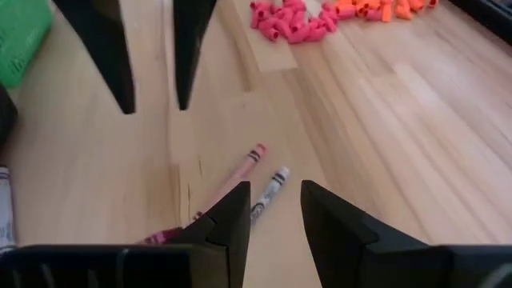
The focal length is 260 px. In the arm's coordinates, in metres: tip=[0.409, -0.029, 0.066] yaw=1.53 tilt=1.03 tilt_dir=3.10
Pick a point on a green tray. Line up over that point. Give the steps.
Green tray: at (26, 14)
Where the gripper would land: (270, 244)
Offset right in the picture ≈ -0.238 m
Offset up in the picture ≈ 0.207 m
Picture right, in the arm's axes = (cos(yaw), sin(yaw)) = (cos(1.53), sin(1.53)) = (0.041, 0.999)
Picture up, in the arm's axes = (-sin(yaw), cos(yaw)) = (-0.999, 0.041)
Move = offset right · picture right + offset up · picture up = -0.238 · (0.041, 0.999) + 0.207 · (-0.999, 0.041) = (-0.217, -0.229) m
Goal = tip + move = (0.409, -0.029) + (-0.217, -0.229) = (0.192, -0.258) m
Length of the move = √((-0.217)² + (-0.229)²) = 0.315 m
Already lined up (within 0.02 m)? 0.315 ≥ 0.02, so no
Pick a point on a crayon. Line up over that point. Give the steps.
Crayon: at (280, 177)
Where the gripper would land: (270, 244)
Offset right in the picture ≈ 0.009 m
Offset up in the picture ≈ 0.048 m
Picture right, in the arm's axes = (cos(yaw), sin(yaw)) = (cos(1.53), sin(1.53)) = (0.041, 0.999)
Picture up, in the arm's axes = (-sin(yaw), cos(yaw)) = (-0.999, 0.041)
Move = offset right · picture right + offset up · picture up = 0.009 · (0.041, 0.999) + 0.048 · (-0.999, 0.041) = (-0.048, 0.011) m
Goal = tip + move = (0.409, -0.029) + (-0.048, 0.011) = (0.361, -0.018) m
Length of the move = √((-0.048)² + 0.011²) = 0.049 m
Already lined up (within 0.02 m)? 0.049 ≥ 0.02, so no
